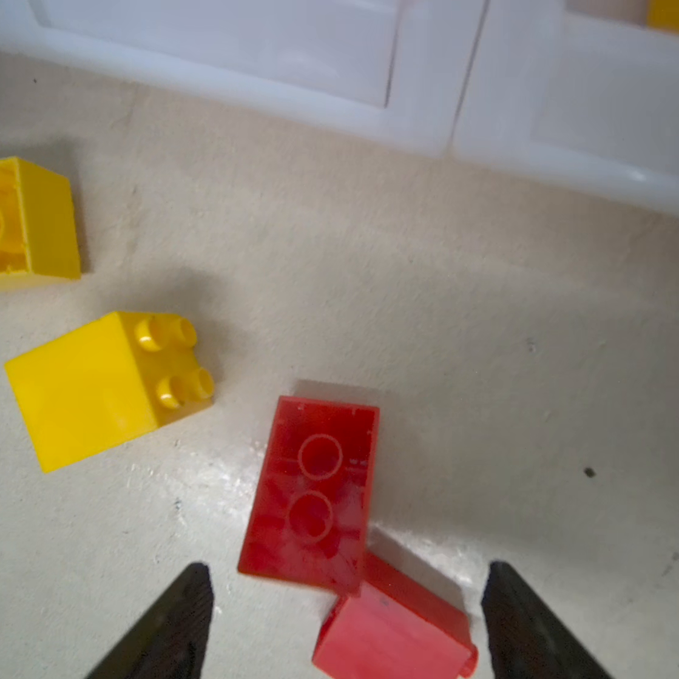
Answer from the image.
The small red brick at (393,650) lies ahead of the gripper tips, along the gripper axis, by 0.013 m.
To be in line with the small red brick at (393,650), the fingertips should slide 0.015 m to the right.
